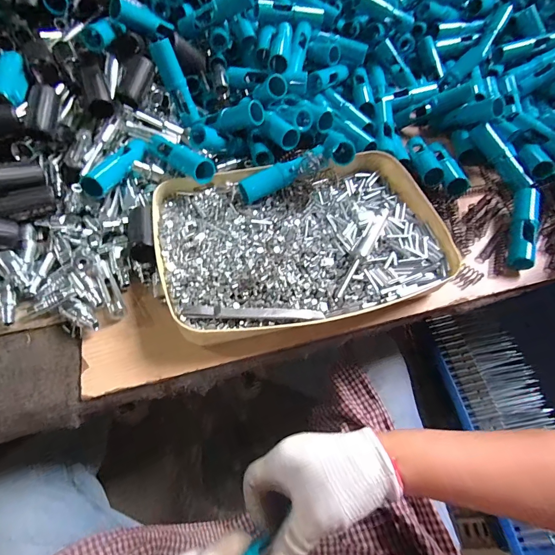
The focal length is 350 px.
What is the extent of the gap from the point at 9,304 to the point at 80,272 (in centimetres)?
7.7

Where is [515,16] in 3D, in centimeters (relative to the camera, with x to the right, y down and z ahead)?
(46.7, -51.2, 67.2)

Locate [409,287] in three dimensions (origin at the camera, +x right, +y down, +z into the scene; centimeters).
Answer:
(14.4, 1.1, 38.1)

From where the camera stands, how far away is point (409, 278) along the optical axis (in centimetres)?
38.9

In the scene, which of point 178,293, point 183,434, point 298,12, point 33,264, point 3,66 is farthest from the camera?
point 183,434

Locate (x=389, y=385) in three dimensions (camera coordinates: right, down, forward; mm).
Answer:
(162, 157, 512)

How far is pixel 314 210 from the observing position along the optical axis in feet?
1.480

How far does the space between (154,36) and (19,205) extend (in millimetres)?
319

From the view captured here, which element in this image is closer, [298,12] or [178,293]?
[178,293]

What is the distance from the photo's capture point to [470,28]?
0.697 metres

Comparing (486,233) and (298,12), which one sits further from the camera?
(298,12)

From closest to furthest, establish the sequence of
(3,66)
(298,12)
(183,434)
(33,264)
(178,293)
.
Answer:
(178,293) → (33,264) → (3,66) → (298,12) → (183,434)

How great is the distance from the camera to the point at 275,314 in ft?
1.151

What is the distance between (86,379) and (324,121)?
1.381 feet

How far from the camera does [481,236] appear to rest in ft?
1.572

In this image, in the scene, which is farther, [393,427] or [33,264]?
[393,427]

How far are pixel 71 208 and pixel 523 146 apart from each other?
2.203 ft

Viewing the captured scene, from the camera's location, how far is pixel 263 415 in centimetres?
87.3

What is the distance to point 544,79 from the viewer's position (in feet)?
2.043

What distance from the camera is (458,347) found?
0.630 m

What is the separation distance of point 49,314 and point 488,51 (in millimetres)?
889

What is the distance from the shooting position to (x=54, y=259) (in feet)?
1.335

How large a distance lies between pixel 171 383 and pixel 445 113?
583 millimetres
